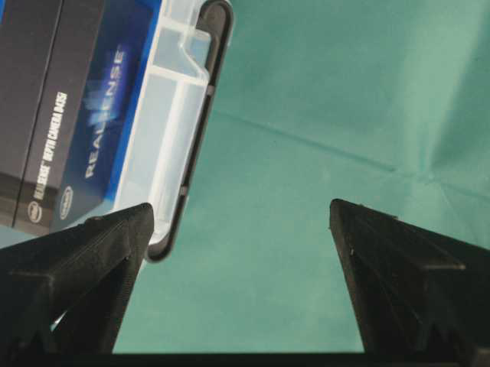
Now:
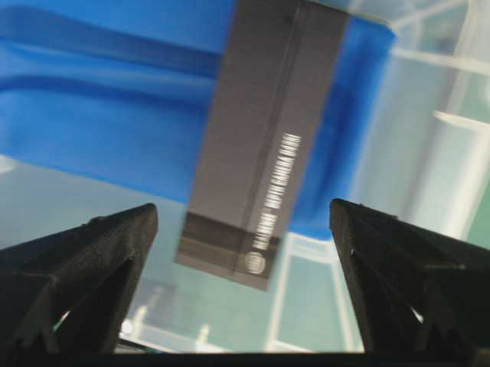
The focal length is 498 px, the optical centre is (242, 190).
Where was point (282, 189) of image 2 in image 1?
[54, 143]
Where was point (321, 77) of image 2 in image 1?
[82, 41]
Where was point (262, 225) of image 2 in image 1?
[39, 176]
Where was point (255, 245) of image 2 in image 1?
[35, 195]
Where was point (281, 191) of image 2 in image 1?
[52, 144]
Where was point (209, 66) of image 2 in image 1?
hidden
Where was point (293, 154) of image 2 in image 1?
[61, 110]
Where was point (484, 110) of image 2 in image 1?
[177, 61]
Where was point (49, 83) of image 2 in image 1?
out of view
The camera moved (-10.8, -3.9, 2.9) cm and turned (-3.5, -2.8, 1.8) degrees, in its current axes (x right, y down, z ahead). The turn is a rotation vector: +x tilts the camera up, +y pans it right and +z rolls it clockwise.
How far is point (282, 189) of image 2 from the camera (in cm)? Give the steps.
In image 1: (54, 143)
Lens distortion: small
With the camera's turn undone = (54, 143) rotated by (3.5, 2.8, -1.8) degrees = (78, 119)
Shift in x = 78 - 282 = -204 px
Pixels from centre = 78 - 242 = -164 px
Depth = (focal length · move right - pixels from centre · move ahead) / shift = (498 · (-10.8) - (-164) · 2.9) / (-204) = (-5378.4 - (-475.6)) / (-204) = -4902.8 / (-204) = 24.0 cm
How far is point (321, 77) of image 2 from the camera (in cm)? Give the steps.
In image 1: (82, 41)
Lens distortion: small
With the camera's turn undone = (82, 41) rotated by (3.5, 2.8, -1.8) degrees = (100, 14)
Shift in x = 100 - 321 = -221 px
Pixels from centre = 100 - 242 = -142 px
Depth = (focal length · move right - pixels from centre · move ahead) / shift = (498 · (-10.8) - (-142) · 2.9) / (-221) = (-5378.4 - (-411.8)) / (-221) = -4966.6 / (-221) = 22.5 cm
